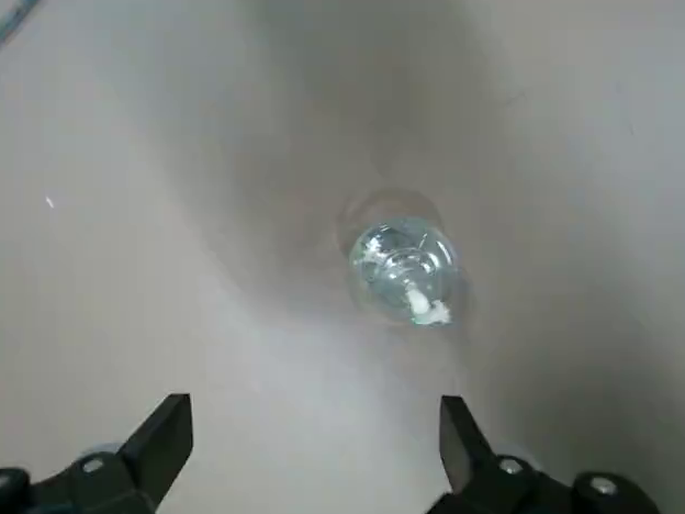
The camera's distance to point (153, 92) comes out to 31 centimeters.
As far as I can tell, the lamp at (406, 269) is 34 centimeters from the camera.
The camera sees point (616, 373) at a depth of 37 centimeters.
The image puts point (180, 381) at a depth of 35 centimeters.
